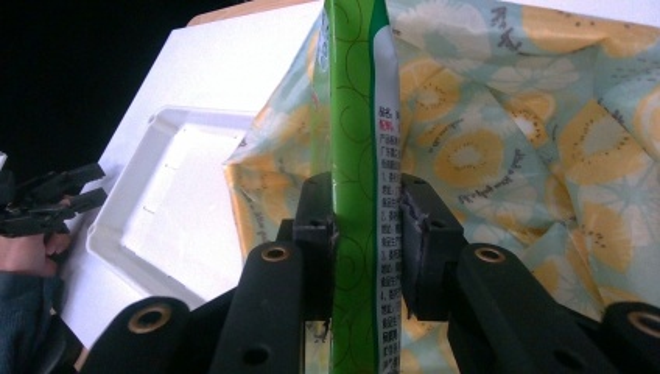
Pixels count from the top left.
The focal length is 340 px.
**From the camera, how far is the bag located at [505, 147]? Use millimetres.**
218 millimetres.

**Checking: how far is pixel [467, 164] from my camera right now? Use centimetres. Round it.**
23 centimetres.

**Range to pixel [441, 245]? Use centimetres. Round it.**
8 centimetres.

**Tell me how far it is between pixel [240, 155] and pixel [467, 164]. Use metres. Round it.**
0.15 metres.

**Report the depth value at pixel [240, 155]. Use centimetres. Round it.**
19 centimetres.

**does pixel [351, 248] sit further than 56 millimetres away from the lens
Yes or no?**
Yes.

